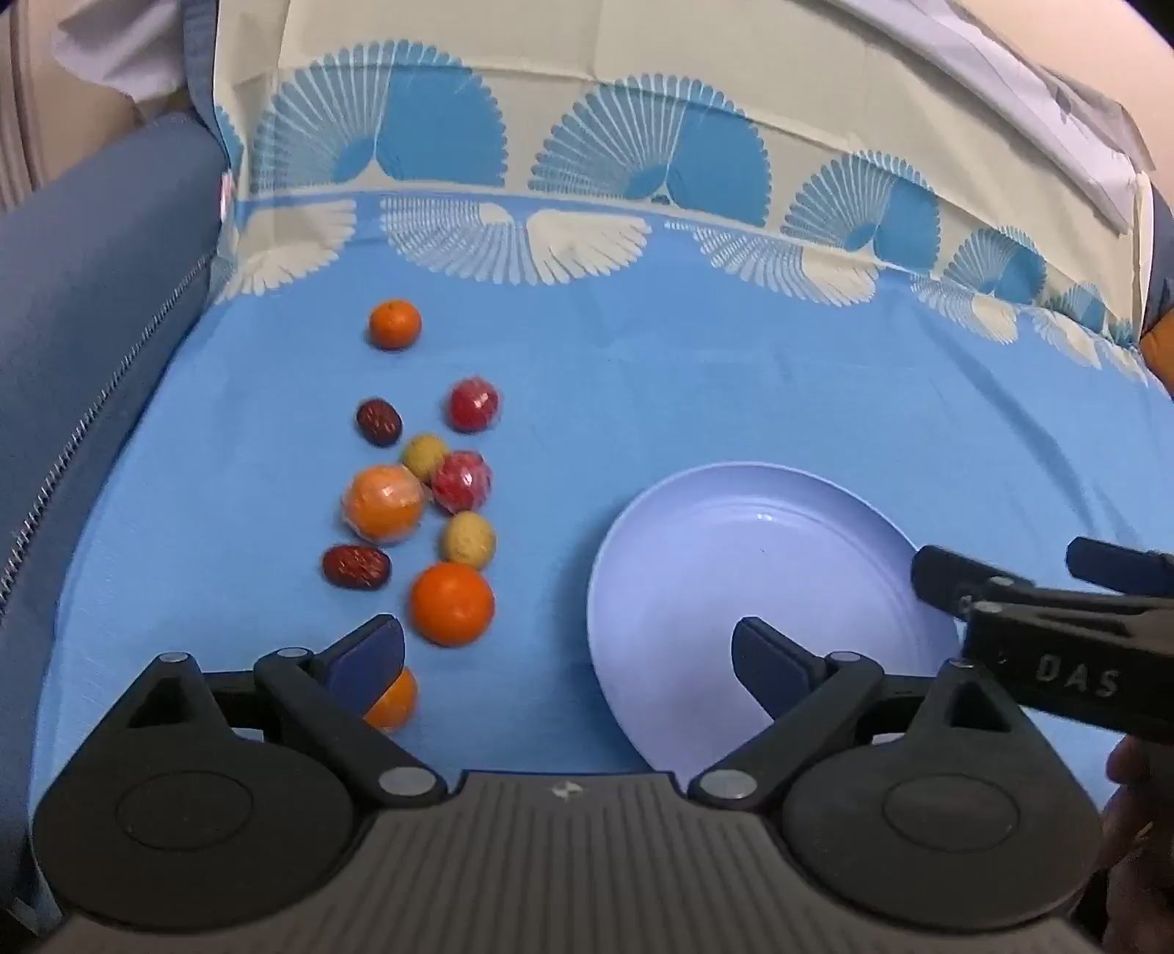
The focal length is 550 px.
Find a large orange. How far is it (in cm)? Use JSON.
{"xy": [450, 601], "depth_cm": 22.4}
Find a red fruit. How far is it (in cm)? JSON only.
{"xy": [462, 481], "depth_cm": 27.2}
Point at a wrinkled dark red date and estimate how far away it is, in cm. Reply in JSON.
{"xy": [348, 564], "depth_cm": 23.9}
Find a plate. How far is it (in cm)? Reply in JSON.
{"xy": [719, 544], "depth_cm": 28.4}
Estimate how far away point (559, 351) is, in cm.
38.8
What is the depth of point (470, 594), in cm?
22.9
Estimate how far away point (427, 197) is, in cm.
49.0
